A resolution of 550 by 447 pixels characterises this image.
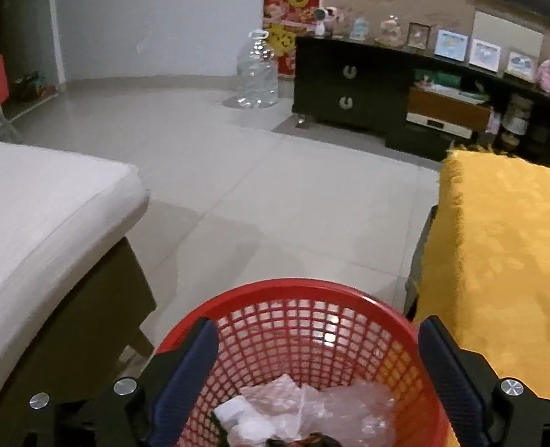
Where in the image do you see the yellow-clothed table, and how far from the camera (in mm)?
[538, 258], 289 mm

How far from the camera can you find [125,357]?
622 mm

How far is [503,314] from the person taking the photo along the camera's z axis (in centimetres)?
23.7

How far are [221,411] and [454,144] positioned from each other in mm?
1364

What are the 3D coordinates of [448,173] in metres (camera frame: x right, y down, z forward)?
(0.268, -0.082, 0.454)

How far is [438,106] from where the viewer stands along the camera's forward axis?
118.2 cm

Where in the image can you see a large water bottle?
[258,74]

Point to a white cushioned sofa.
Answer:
(0, 226)

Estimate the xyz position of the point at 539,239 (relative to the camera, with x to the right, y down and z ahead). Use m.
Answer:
(0.333, 0.016, 0.315)

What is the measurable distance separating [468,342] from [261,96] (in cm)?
172.1

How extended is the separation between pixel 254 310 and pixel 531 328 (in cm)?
25.9

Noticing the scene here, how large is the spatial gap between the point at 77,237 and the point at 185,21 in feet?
6.90

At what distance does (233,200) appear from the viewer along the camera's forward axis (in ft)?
3.49

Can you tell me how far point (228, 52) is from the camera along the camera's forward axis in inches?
74.79

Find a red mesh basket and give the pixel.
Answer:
(300, 305)

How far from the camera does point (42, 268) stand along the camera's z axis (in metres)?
0.29

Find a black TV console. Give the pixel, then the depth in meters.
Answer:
[377, 89], 1.226 meters

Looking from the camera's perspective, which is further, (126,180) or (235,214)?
(235,214)

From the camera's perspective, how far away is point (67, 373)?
36.5 centimetres

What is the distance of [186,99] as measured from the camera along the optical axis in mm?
1911

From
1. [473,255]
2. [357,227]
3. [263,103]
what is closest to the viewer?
[473,255]

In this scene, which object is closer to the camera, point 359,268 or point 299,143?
point 359,268
